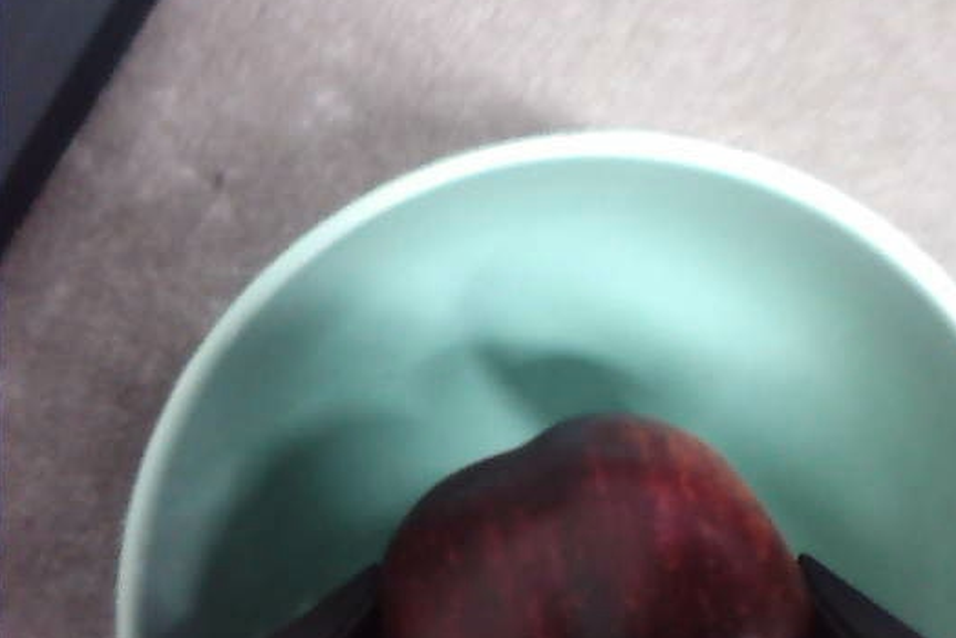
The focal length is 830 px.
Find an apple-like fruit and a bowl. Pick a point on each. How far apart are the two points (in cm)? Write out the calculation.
Apple-like fruit: at (594, 598), depth ≈ 9.5 cm
Bowl: at (521, 284), depth ≈ 14.2 cm
Offset across the image ≈ 4.3 cm
Depth offset = 14.2 − 9.5 = 4.7 cm
Distance = √(offset across the image² + depth offset²) = √(4.3² + 4.7²) = 6.4 cm
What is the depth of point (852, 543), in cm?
13.9
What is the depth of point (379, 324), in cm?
13.2
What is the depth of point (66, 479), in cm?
15.7
